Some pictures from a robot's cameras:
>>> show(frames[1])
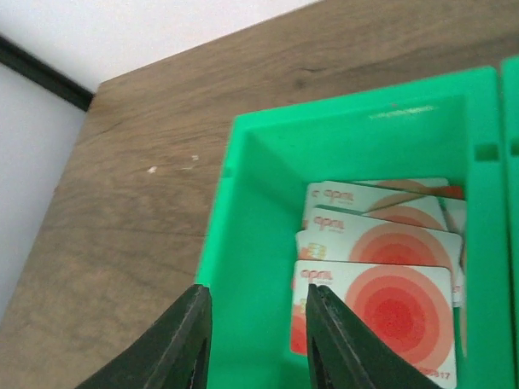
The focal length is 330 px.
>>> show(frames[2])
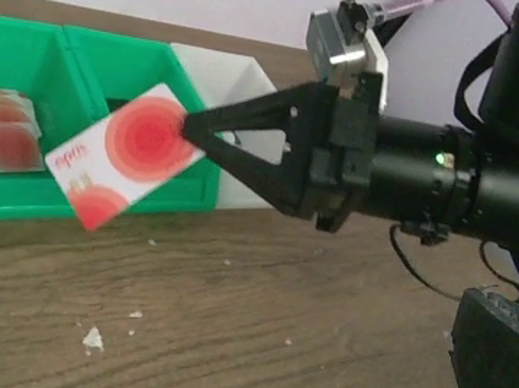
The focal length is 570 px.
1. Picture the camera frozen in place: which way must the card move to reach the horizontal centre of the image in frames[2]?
right
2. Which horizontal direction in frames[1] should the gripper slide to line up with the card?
right
